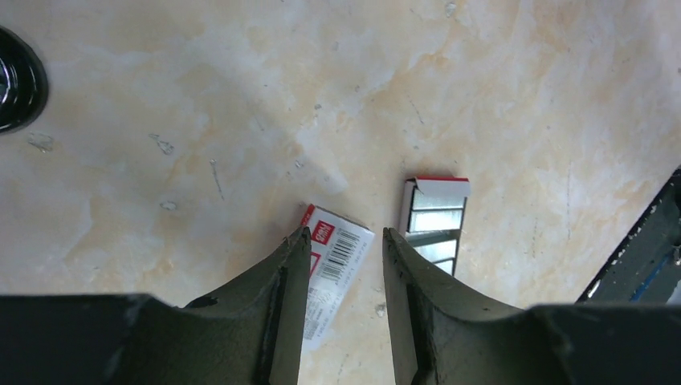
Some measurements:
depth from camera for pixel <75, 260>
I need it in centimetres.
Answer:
About 13.4 centimetres
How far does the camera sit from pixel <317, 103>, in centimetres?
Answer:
About 16.1 centimetres
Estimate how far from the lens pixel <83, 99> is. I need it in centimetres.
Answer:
About 12.4 centimetres
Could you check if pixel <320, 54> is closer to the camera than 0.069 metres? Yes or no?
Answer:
No
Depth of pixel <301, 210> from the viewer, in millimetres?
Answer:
About 170 millimetres
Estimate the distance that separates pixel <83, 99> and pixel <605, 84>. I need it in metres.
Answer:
About 0.310 metres
